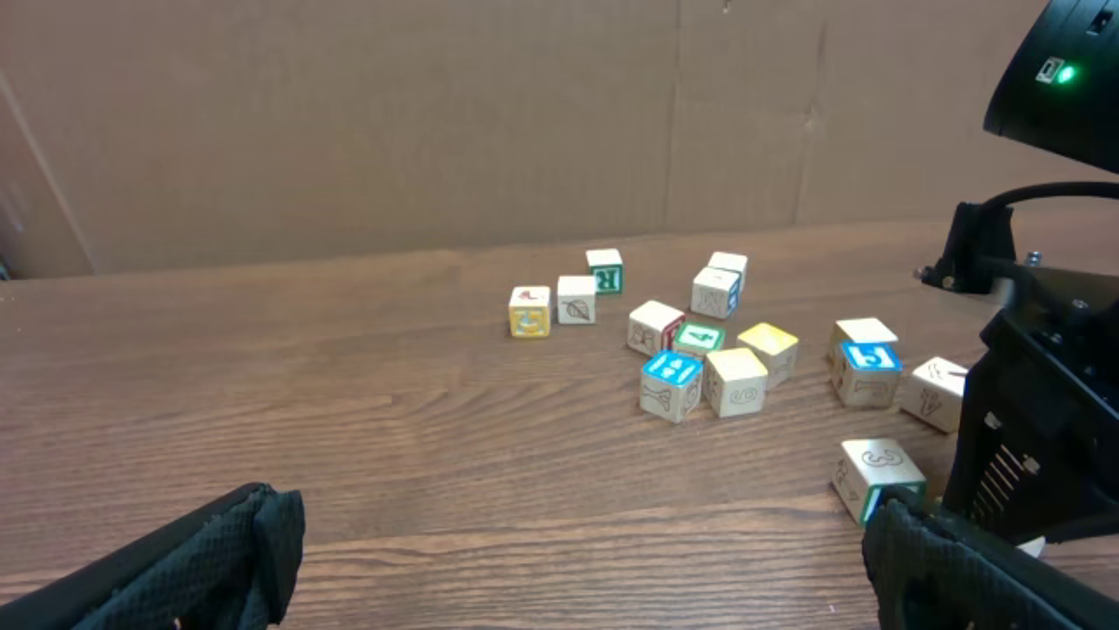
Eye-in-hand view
When the numbered block at pixel (x=736, y=375) and the pale cube at pixel (x=654, y=317) are compared by camera distance, the farther is the pale cube.
